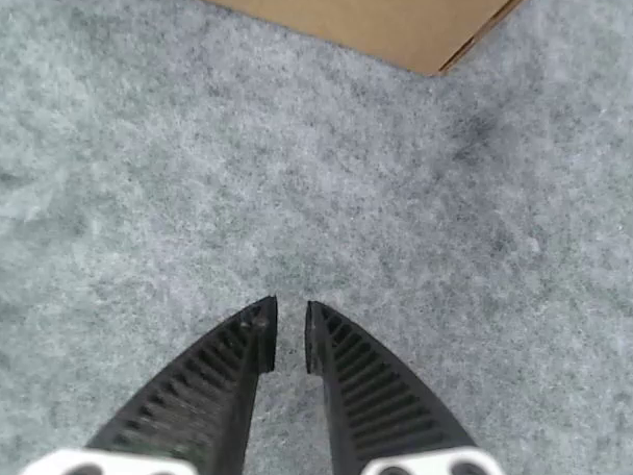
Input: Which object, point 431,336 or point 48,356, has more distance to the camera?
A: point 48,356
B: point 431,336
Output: B: point 431,336
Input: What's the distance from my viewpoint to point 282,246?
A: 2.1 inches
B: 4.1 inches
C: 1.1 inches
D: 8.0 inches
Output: D: 8.0 inches
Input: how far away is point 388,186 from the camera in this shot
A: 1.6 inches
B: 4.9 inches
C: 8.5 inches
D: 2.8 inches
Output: C: 8.5 inches
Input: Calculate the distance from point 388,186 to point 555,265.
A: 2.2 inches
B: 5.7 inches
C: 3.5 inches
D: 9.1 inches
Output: C: 3.5 inches
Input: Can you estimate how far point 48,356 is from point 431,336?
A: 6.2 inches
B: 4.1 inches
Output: A: 6.2 inches
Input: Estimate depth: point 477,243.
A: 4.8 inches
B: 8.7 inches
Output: B: 8.7 inches
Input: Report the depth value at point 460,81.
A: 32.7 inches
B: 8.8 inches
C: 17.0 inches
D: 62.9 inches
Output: B: 8.8 inches
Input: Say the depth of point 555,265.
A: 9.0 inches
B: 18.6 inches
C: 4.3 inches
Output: A: 9.0 inches
